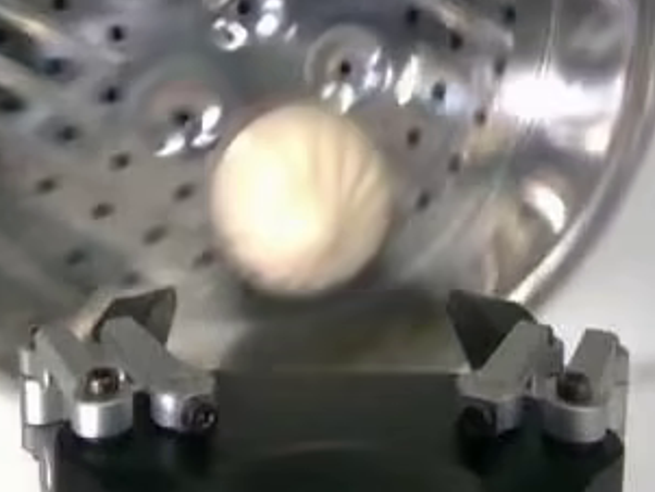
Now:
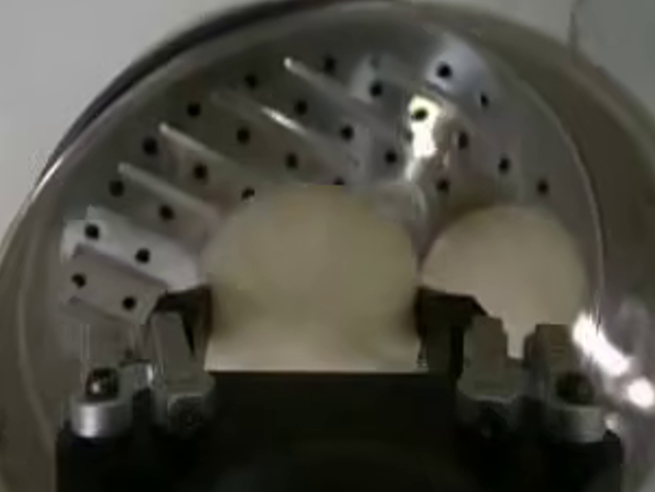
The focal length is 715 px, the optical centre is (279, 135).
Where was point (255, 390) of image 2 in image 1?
on the gripper
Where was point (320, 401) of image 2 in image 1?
on the gripper
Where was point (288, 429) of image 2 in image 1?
on the gripper
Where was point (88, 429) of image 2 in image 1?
on the gripper
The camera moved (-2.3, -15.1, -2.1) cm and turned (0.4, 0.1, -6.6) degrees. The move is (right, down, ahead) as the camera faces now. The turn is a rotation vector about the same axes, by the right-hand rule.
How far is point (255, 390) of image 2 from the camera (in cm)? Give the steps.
In image 1: it moves with the camera, so can't triangulate
Depth ≈ 15.8 cm
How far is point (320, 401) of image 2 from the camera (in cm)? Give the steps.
In image 1: it moves with the camera, so can't triangulate
Depth ≈ 15.4 cm
